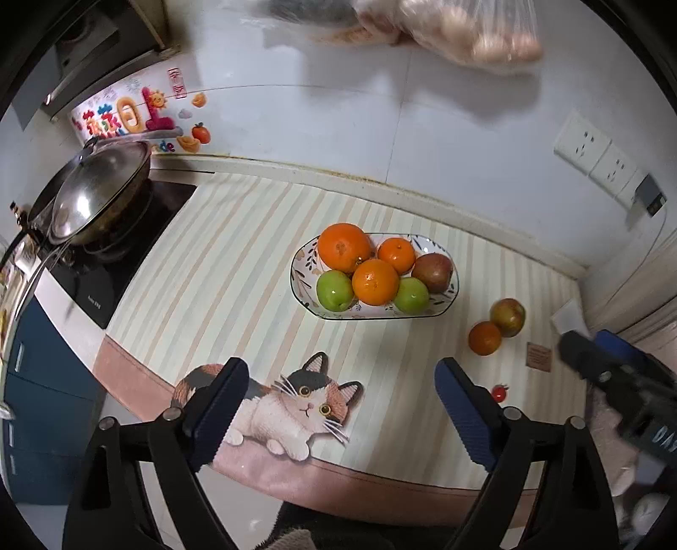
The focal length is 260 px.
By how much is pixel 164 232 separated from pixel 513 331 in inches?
27.83

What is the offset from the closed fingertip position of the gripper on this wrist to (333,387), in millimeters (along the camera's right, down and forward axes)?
(-9, 107, 217)

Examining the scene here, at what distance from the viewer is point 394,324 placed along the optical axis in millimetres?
395

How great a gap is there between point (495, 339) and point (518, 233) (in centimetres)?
26.4

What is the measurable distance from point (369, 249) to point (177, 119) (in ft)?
1.845

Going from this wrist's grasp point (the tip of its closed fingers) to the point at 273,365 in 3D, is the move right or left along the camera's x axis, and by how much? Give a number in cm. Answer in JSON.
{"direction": "left", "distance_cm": 9.6}

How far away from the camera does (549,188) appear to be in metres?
0.330

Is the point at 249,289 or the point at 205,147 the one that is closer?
the point at 249,289

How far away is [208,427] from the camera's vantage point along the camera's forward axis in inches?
2.70

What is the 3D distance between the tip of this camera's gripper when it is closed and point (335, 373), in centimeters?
24.4

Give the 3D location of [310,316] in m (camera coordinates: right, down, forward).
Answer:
(-0.045, 0.046, 0.398)

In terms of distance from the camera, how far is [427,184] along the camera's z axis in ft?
1.471

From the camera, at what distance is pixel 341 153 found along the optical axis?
0.450 meters

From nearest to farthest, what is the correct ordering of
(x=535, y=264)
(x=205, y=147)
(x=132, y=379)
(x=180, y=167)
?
(x=132, y=379)
(x=535, y=264)
(x=205, y=147)
(x=180, y=167)

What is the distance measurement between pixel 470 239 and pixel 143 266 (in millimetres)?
683

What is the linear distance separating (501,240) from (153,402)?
0.729 metres

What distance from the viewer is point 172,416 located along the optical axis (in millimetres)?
64

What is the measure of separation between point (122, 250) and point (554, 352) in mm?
933

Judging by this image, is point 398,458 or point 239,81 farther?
point 239,81

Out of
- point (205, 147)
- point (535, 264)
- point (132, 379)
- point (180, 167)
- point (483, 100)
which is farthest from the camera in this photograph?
point (180, 167)

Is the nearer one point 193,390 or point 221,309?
point 193,390

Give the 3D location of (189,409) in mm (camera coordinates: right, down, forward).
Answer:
(-51, 41, 70)

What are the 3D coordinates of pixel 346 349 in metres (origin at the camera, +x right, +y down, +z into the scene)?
(0.010, 0.093, 0.374)

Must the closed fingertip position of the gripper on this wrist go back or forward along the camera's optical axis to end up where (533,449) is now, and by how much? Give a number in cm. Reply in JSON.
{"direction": "back", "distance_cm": 8.1}

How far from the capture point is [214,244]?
0.456m

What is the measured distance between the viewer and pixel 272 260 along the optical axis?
44.3 centimetres

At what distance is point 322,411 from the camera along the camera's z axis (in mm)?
331
